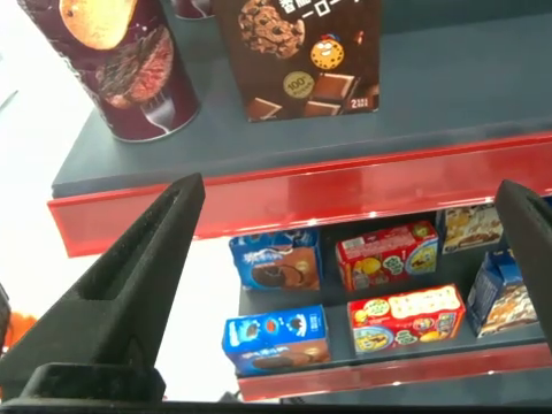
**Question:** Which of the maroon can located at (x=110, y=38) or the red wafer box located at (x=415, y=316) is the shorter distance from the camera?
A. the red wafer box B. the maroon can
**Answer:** B

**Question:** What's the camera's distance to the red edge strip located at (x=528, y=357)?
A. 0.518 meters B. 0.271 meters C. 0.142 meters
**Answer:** A

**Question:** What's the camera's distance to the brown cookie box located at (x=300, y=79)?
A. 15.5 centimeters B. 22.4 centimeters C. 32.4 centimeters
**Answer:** B

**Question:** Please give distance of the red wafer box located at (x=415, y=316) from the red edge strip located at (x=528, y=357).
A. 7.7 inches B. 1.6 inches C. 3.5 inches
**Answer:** A

